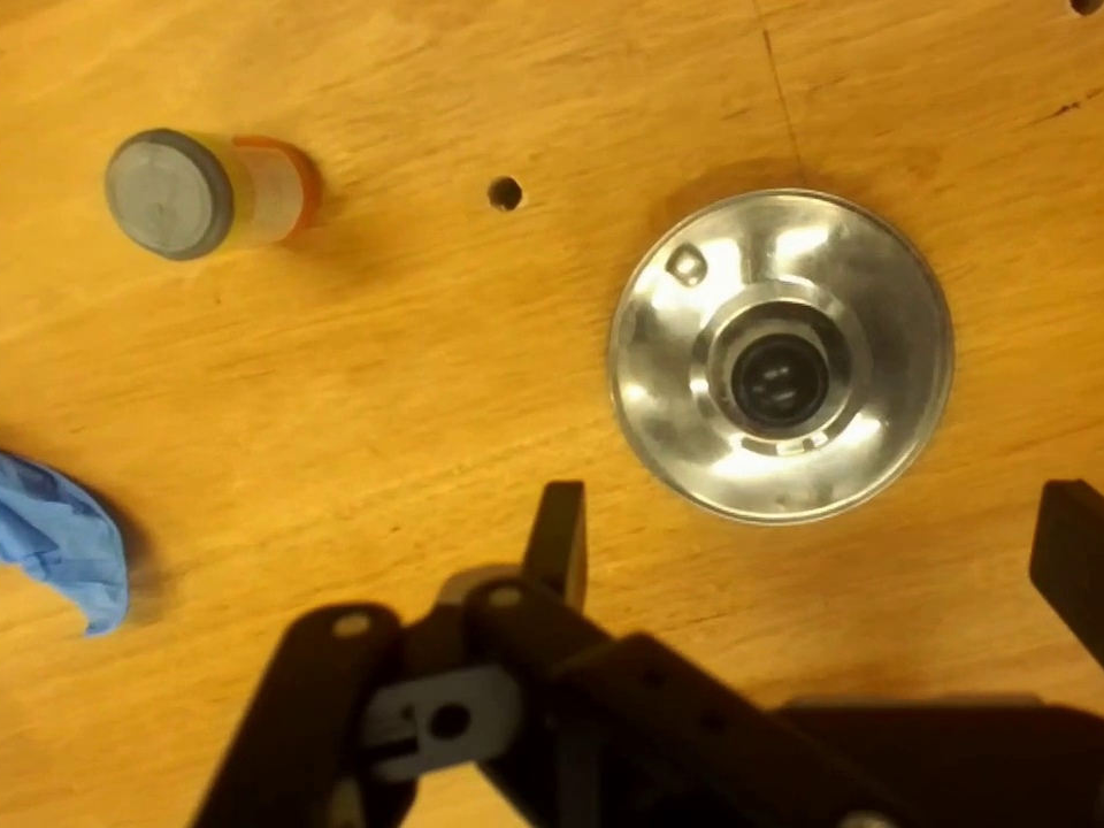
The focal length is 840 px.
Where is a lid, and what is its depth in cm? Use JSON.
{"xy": [779, 476], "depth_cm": 23.8}
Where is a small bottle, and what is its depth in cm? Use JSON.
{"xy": [166, 193], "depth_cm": 18.8}
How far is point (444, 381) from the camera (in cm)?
25.2
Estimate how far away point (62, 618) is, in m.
0.28
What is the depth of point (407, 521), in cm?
26.5
